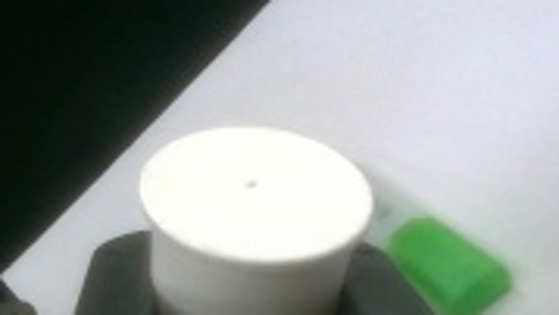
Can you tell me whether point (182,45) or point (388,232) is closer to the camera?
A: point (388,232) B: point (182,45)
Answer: A
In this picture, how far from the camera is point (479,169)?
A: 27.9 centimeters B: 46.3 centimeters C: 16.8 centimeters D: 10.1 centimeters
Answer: A
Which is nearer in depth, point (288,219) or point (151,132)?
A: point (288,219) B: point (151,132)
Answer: A
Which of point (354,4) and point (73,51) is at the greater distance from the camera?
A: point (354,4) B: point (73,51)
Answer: B
